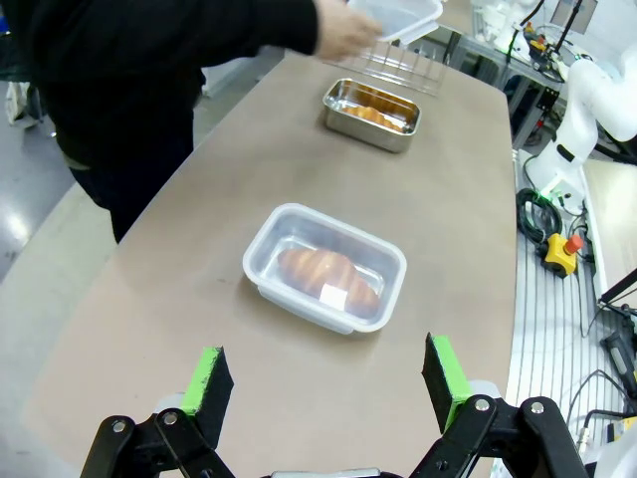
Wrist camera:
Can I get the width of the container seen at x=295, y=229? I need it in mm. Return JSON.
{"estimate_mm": 137}

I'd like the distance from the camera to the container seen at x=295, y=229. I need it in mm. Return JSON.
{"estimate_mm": 508}

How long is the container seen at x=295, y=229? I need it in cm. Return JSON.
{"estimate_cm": 20.0}

